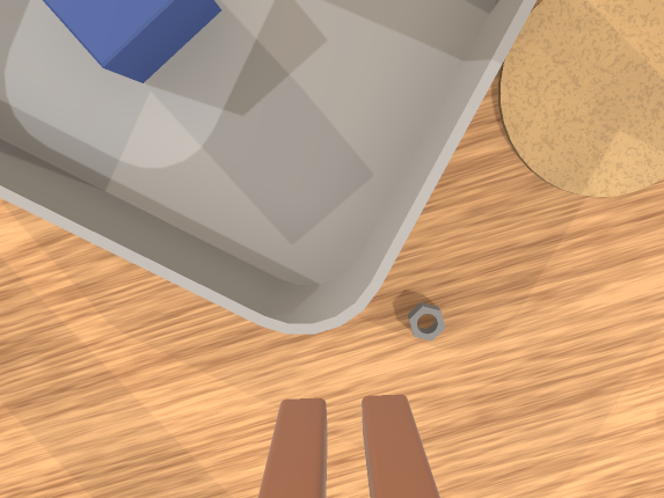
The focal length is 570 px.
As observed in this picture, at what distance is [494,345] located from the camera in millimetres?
293

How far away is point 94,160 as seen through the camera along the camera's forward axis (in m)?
0.275

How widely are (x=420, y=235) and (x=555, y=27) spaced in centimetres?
11.4

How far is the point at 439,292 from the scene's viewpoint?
28.8 cm

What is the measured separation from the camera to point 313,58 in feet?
0.877

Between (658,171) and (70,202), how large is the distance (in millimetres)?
268

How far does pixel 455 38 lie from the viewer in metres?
0.266

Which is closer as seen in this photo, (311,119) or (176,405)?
(311,119)

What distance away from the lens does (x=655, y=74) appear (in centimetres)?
26.7

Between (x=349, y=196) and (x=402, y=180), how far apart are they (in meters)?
0.027

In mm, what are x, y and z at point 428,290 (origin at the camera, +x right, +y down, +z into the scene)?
(49, 21, 288)

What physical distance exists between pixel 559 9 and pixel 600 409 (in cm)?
20.1

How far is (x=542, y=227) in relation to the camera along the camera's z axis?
28.3 cm

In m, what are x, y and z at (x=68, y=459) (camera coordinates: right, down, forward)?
(-0.139, 0.111, 0.303)

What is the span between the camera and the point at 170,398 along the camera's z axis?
29.8 cm
